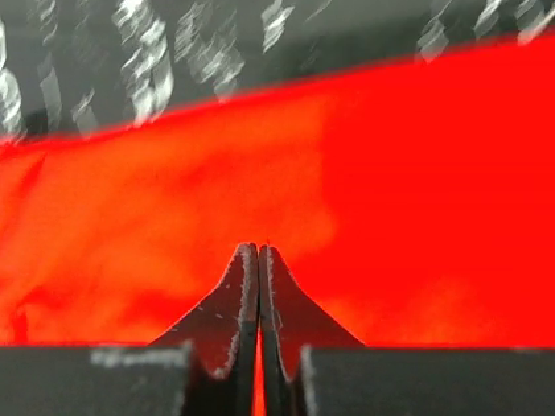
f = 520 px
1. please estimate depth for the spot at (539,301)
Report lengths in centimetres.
16.6 cm
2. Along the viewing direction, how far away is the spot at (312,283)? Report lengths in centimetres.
20.8 cm
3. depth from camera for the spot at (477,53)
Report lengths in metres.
0.164 m
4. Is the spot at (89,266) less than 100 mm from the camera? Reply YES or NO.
NO
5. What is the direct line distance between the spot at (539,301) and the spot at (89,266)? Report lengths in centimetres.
22.8 cm
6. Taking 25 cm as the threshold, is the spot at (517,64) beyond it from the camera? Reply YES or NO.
NO
